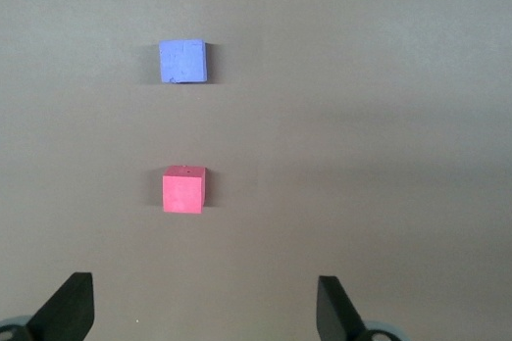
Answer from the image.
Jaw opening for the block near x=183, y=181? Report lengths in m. Edge to edge, the block near x=183, y=181 spans 0.064 meters.
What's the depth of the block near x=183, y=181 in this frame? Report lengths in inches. Looking through the camera, the block near x=183, y=181 is about 22.9 inches away.
